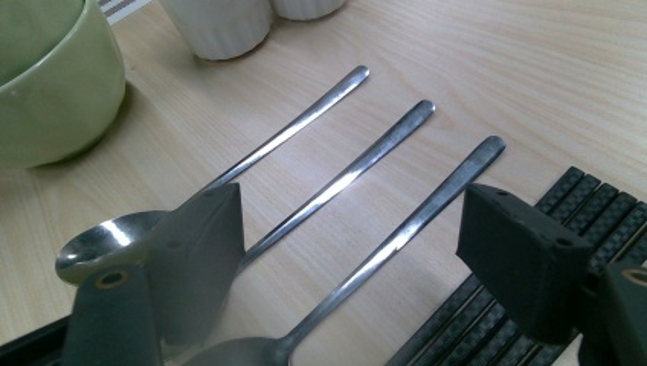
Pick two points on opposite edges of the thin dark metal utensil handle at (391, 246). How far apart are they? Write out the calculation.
Real size: about 13.4 cm
Opposite edges: (290, 346), (501, 139)
Size in the image = sqrt((501 - 290)^2 + (346 - 139)^2) = 296 px
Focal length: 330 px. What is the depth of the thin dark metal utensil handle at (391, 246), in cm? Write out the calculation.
Distance from the camera = focal length * real size / size in the image = 330 * 13.4 / 296 = 14.9 cm
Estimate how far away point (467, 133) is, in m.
0.166
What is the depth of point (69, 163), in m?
0.198
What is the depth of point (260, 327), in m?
0.134
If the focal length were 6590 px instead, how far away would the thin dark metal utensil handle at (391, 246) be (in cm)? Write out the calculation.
Distance from the camera = focal length * real size / size in the image = 6590 * 13.4 / 296 = 298.3 cm
